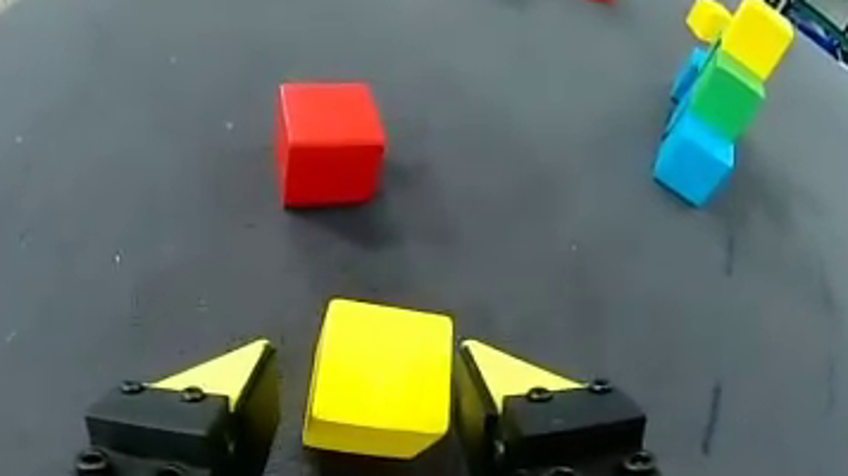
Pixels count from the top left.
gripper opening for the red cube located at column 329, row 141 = 33mm
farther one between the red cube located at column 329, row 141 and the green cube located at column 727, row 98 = the green cube
